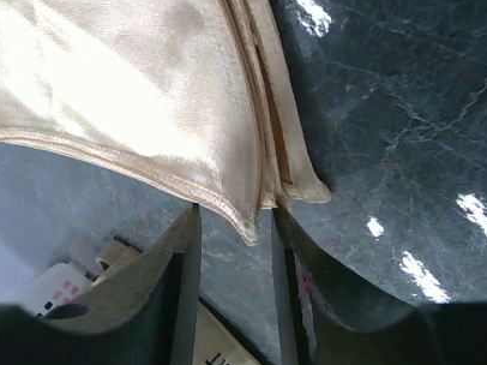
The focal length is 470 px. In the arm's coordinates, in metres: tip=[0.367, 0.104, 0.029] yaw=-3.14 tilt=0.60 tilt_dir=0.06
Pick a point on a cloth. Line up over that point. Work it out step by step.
Cloth: pixel (70, 9)
Going straight down, the gripper lands at: (244, 206)
Offset right in the picture ≈ -0.071 m
Offset up in the picture ≈ 0.043 m
Picture right, in the arm's axes = (cos(yaw), sin(yaw)) = (cos(-3.14), sin(-3.14)) = (-1.000, -0.002)
Picture up, in the arm's axes = (-sin(yaw), cos(yaw)) = (0.002, -1.000)
Move = offset right · picture right + offset up · picture up = -0.071 · (-1.000, -0.002) + 0.043 · (0.002, -1.000) = (0.071, -0.043) m
Goal = tip + move = (0.367, 0.104) + (0.071, -0.043) = (0.438, 0.061) m
Length of the move = √(0.071² + (-0.043)²) = 0.083 m
Already lined up (within 0.02 m)? 0.083 ≥ 0.02, so no
